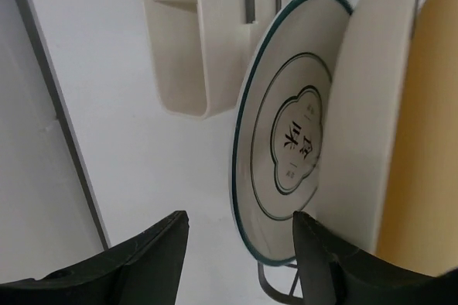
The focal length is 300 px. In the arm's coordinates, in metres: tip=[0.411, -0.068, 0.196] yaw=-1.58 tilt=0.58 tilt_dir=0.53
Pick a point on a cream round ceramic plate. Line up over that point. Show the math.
Cream round ceramic plate: pixel (282, 102)
Spot straight below the gripper: (251, 198)
Gap right in the picture ≈ 0.008 m
Gap up in the picture ≈ 0.047 m
Picture right, in the arm's axes = (cos(yaw), sin(yaw)) = (cos(-1.58), sin(-1.58)) = (-0.009, -1.000)
Picture up, in the arm's axes = (-sin(yaw), cos(yaw)) = (1.000, -0.009)
Move = gap right × picture right + gap up × picture up = 0.008 × (-0.009, -1.000) + 0.047 × (1.000, -0.009) = (0.047, -0.008) m
Target = tip + move = (0.411, -0.068) + (0.047, -0.008) = (0.458, -0.076) m
Length of the move = √(0.047² + (-0.008)²) = 0.048 m
Lined up before moving (within 0.02 m)? 0.048 ≥ 0.02, so no
